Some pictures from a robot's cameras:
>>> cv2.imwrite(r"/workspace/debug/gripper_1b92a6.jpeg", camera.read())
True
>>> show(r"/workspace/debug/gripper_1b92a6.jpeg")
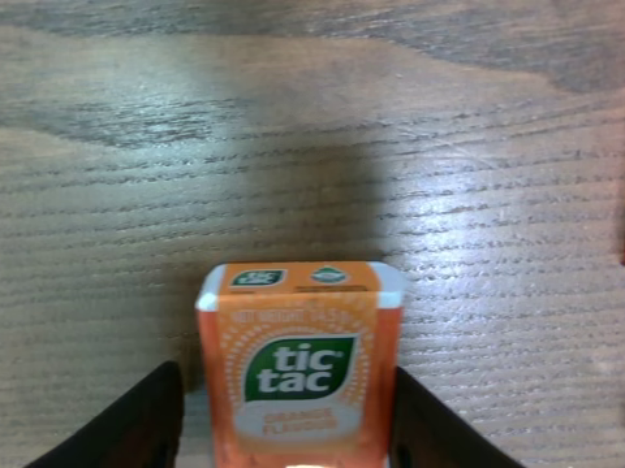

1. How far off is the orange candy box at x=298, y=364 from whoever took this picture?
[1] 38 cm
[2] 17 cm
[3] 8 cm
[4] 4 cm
[3] 8 cm
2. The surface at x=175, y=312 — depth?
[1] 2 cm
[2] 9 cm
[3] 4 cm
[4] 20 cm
[2] 9 cm
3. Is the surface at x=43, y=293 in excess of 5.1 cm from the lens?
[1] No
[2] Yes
[2] Yes
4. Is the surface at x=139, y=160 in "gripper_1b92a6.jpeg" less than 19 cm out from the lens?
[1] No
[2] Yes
[2] Yes
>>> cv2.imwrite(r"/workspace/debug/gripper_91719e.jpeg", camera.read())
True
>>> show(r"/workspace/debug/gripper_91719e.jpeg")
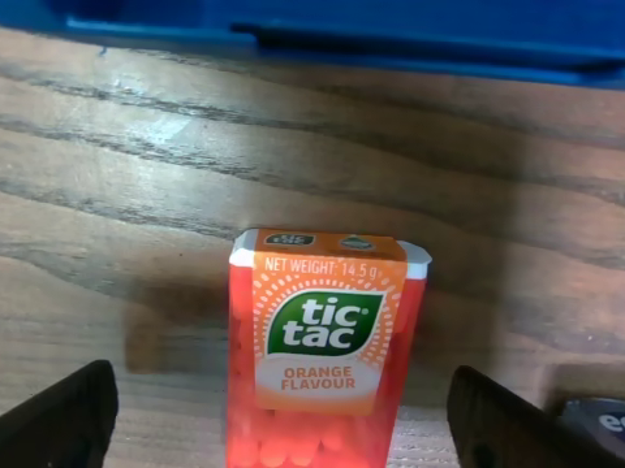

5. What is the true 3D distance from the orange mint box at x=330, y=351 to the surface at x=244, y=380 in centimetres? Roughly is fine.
2 cm.
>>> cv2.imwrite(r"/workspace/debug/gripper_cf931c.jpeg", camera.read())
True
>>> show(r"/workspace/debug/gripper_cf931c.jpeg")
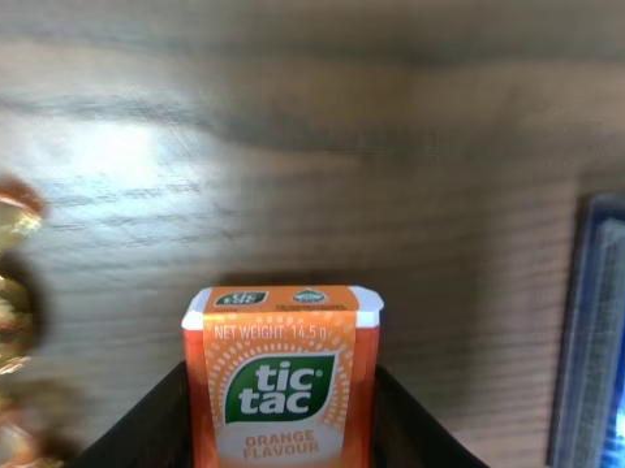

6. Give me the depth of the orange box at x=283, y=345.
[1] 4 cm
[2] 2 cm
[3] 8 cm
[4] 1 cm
[3] 8 cm
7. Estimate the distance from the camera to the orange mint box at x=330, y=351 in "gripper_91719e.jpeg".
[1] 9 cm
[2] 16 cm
[1] 9 cm
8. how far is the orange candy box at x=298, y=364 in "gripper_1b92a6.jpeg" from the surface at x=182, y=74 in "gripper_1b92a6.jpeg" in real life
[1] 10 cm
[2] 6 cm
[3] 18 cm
[2] 6 cm
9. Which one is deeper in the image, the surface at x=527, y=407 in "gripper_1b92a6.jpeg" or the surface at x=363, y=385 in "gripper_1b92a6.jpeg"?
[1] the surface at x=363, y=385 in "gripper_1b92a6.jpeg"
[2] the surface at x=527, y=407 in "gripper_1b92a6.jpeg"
[2] the surface at x=527, y=407 in "gripper_1b92a6.jpeg"
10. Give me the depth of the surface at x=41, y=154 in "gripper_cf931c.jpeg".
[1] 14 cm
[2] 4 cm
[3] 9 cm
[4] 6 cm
[3] 9 cm
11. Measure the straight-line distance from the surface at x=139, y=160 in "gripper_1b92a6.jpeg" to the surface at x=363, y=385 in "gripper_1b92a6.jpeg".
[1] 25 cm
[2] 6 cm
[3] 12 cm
[2] 6 cm
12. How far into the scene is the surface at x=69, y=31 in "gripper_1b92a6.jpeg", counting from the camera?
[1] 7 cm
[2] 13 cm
[1] 7 cm
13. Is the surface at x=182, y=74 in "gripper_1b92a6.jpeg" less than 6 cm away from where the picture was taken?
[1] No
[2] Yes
[1] No
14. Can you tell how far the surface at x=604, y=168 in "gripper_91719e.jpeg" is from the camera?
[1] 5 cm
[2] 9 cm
[2] 9 cm
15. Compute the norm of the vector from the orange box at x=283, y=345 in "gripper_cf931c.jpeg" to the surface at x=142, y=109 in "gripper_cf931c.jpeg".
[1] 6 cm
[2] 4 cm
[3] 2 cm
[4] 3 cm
[1] 6 cm
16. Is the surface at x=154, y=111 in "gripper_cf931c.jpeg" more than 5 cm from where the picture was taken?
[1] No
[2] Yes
[2] Yes
